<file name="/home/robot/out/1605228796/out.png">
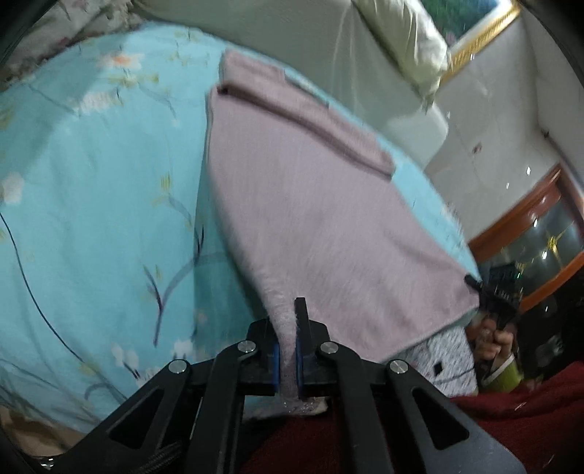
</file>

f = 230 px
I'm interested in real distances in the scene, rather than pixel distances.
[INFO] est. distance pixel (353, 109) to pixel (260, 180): 675 millimeters
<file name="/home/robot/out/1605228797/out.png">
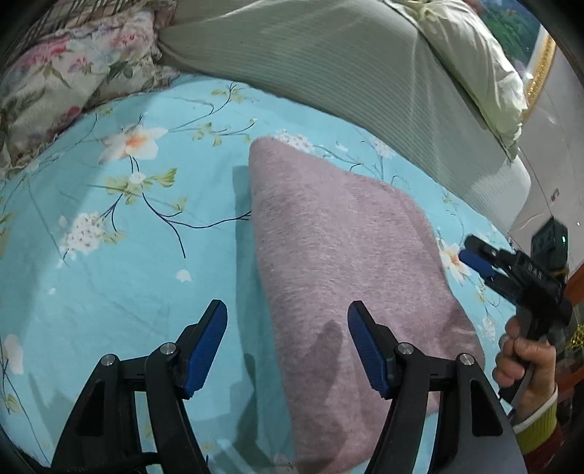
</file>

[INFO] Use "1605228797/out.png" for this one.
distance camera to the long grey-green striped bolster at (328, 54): 330 millimeters
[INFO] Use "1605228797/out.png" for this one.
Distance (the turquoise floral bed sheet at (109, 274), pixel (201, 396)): 120 millimeters
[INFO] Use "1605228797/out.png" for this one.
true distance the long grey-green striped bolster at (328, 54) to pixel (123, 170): 424 millimeters
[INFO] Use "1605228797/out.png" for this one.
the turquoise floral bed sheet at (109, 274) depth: 141 millimeters
